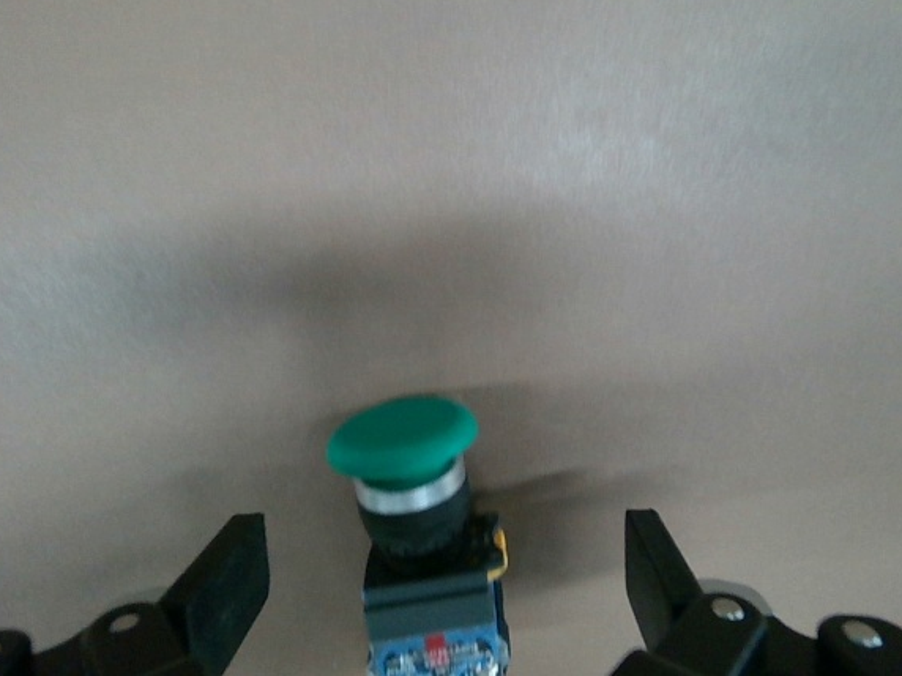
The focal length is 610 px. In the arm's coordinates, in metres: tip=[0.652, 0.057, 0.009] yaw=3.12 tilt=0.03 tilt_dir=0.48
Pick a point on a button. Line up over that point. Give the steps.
Button: pixel (417, 525)
Where the gripper would land: (446, 522)
Offset right in the image ~ -0.007 m
Offset up in the image ~ 0.003 m
Image right, in the arm's axes = (cos(yaw), sin(yaw)) = (cos(3.12), sin(3.12)) = (-1.000, 0.022)
Image up, in the arm's axes = (-sin(yaw), cos(yaw)) = (-0.022, -1.000)
Move = offset right * image right + offset up * image up = -0.007 * (-1.000, 0.022) + 0.003 * (-0.022, -1.000) = (0.007, -0.003) m
Target = tip + move = (0.652, 0.057) + (0.007, -0.003) = (0.659, 0.054) m
Length of the move = sqrt(0.007**2 + (-0.003)**2) = 0.008 m
Lined up to begin with (within 0.02 m)? 0.008 < 0.02, so yes
